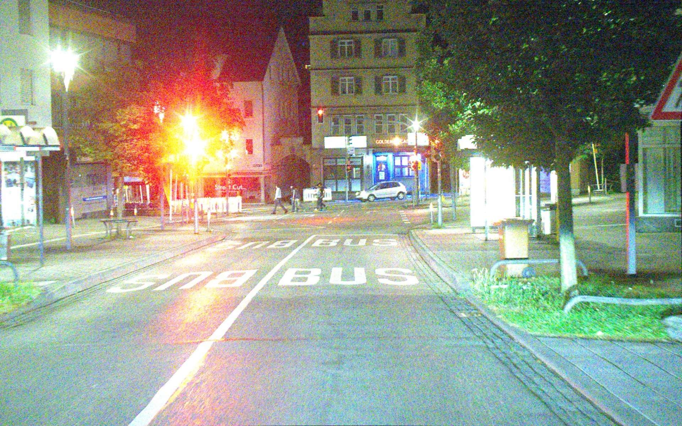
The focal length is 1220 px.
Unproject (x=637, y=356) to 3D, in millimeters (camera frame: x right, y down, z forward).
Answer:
(2607, 1286, 10626)

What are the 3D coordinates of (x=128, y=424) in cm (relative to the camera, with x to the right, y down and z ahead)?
(-141, 144, 817)

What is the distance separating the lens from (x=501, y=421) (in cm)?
815

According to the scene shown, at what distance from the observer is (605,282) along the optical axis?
1697cm

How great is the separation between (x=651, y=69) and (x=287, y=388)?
608 cm

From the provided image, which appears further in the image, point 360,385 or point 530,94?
point 530,94

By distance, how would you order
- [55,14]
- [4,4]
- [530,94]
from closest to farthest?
[530,94]
[4,4]
[55,14]

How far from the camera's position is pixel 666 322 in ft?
40.2

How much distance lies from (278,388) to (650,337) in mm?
3934

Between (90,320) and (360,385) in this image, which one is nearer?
(360,385)

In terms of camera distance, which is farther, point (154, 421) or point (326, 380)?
point (326, 380)

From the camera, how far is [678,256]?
919 inches

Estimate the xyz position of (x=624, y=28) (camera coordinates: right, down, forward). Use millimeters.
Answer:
(3322, -2080, 14146)

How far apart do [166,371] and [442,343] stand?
299cm

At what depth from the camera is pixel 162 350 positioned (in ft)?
39.7

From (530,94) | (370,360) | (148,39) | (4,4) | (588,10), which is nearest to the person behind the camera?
(370,360)

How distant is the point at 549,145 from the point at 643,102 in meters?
1.43

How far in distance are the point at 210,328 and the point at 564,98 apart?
5.17 m

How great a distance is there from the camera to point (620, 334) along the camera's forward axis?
11843mm

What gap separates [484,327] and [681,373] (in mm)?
4422

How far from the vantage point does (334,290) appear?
733 inches

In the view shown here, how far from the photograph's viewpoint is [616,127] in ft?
50.9

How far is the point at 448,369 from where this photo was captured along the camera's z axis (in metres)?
10.5
